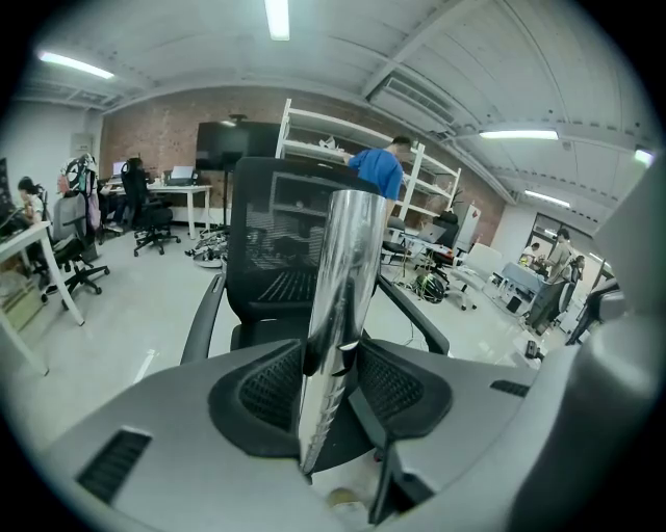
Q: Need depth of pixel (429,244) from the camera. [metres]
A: 1.472 m
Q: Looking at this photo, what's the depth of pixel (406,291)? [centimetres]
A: 189.2 cm
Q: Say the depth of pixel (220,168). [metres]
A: 1.840 m
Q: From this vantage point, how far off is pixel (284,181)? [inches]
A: 16.8 in
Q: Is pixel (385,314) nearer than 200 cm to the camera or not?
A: yep
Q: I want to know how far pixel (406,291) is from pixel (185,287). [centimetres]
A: 241.7 cm
